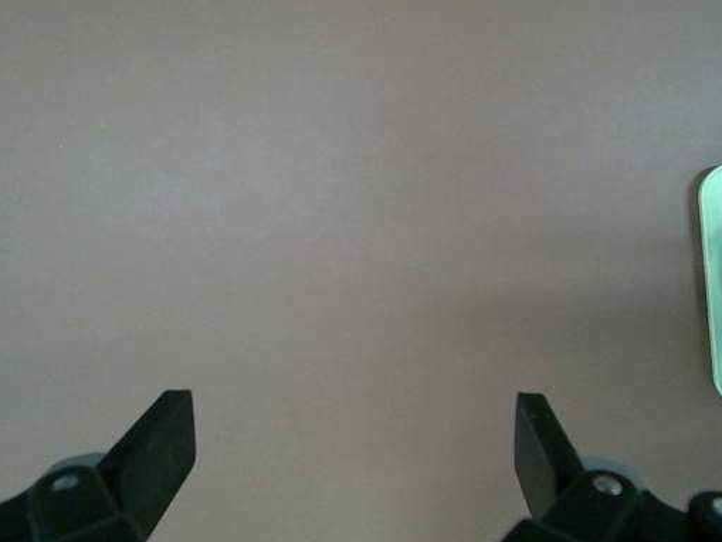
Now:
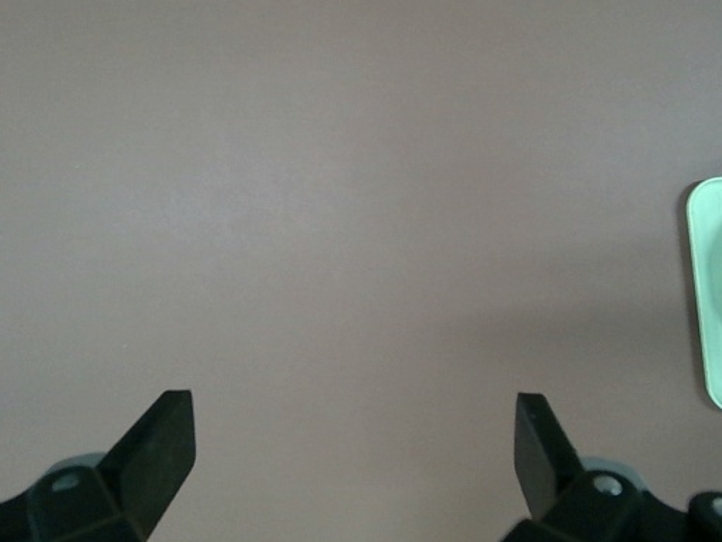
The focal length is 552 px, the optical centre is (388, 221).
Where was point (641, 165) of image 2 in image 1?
[653, 149]
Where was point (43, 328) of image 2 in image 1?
[28, 315]
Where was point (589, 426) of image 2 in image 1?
[592, 418]
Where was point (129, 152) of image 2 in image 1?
[116, 132]
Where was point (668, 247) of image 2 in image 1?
[678, 235]
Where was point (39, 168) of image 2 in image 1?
[20, 148]
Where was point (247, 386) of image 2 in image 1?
[241, 376]
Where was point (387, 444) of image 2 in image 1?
[385, 435]
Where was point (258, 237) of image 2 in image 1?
[252, 222]
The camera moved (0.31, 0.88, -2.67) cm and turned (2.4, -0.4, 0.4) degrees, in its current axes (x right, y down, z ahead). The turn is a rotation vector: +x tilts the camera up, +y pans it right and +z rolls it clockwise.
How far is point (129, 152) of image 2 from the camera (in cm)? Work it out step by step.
In image 1: (116, 132)
Lens distortion: small
With the camera's turn undone = (116, 132) rotated by (-2.4, 0.4, -0.4) degrees = (122, 158)
Disparity in x = 122 − 129 = -7 px, too small to triangulate
Depth ≈ 64.1 cm
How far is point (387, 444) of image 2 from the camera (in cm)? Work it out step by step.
In image 1: (385, 435)
Lens distortion: small
With the camera's turn undone = (385, 435) rotated by (-2.4, 0.4, -0.4) degrees = (390, 462)
Disparity in y = 462 − 444 = 18 px
Pixels from centre = 462 − 221 = 241 px
Depth = (focal length × move down − pixels from centre × move ahead) / disparity = (552 × 0.88 − 241 × (-2.67)) / 18 = (485.76 − (-643.47)) / 18 = 1129.23 / 18 = 62.7 cm
